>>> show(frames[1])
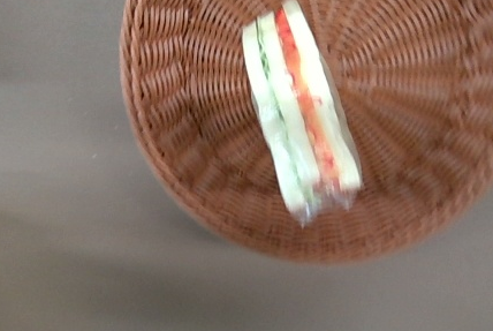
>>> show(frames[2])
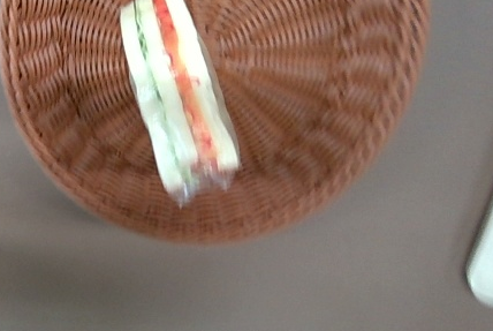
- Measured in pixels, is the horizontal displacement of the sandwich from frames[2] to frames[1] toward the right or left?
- Right
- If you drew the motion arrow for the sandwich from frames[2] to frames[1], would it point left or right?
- Right
